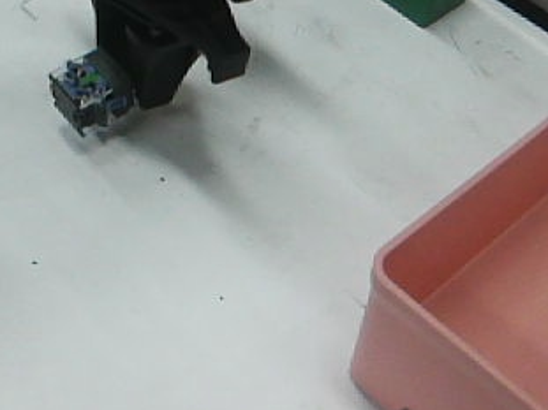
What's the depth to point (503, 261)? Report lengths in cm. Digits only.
51.6
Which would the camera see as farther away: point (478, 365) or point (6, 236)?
point (6, 236)
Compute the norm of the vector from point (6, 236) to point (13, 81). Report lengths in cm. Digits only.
12.2
